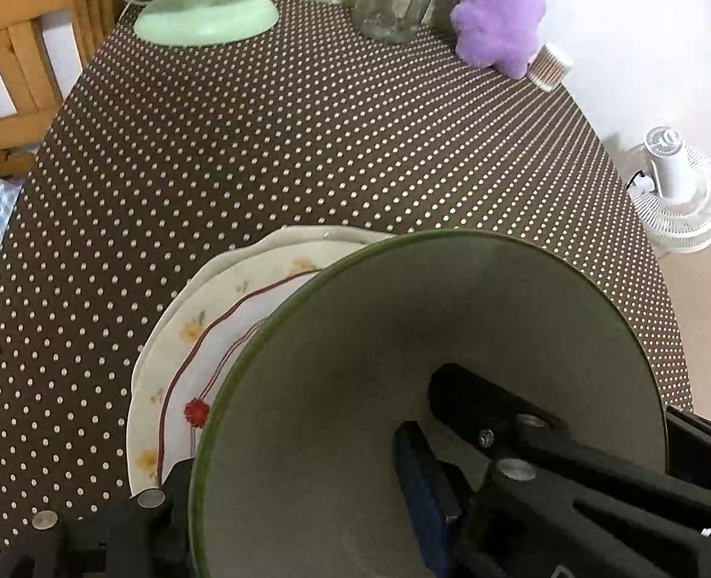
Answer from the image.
Is the spot at (x=192, y=393) farther from the camera than the spot at (x=394, y=573), or is it the other way around? Tell me briefly. Answer: The spot at (x=192, y=393), by depth.
How much distance separates the camera from the spot at (x=230, y=25)? Tell me briefly. Answer: Around 31.8 centimetres.
Identify the one closer to the camera: the spot at (x=182, y=142) or the spot at (x=370, y=39). Tell me briefly. Answer: The spot at (x=182, y=142) is closest.
